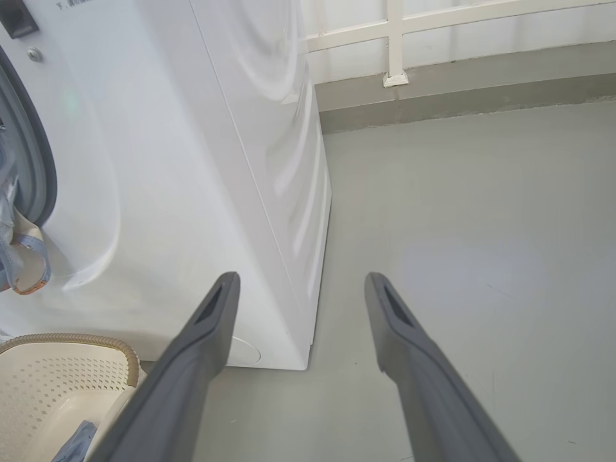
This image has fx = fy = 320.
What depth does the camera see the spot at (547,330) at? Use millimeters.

approximately 417 millimeters

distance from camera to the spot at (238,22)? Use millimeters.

approximately 238 millimeters

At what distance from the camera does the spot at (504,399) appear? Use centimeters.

approximately 37 centimeters

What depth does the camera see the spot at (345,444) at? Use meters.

approximately 0.38 meters

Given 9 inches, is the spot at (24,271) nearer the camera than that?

no

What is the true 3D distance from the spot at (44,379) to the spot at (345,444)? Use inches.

approximately 18 inches

